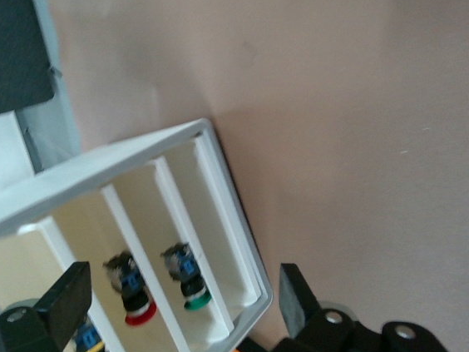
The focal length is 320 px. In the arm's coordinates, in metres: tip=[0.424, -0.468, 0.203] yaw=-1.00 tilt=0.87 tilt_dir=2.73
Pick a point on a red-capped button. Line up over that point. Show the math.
Red-capped button: at (138, 313)
Spot straight below the gripper: (354, 142)
Error right in the picture ≈ -0.131 m
Error up in the picture ≈ -0.197 m
Picture right, in the arm's axes = (cos(yaw), sin(yaw)) = (cos(-1.00), sin(-1.00)) = (0.540, -0.841)
Picture up, in the arm's axes = (-sin(yaw), cos(yaw)) = (0.841, 0.540)
Move = error right * picture right + error up * picture up = -0.131 * (0.540, -0.841) + (-0.197) * (0.841, 0.540) = (-0.236, 0.004) m
Goal = tip + move = (0.424, -0.468) + (-0.236, 0.004) = (0.188, -0.464) m
Length of the move = sqrt((-0.236)^2 + 0.004^2) = 0.236 m
Lined up before the move (within 0.02 m)? 0.236 >= 0.02, so no
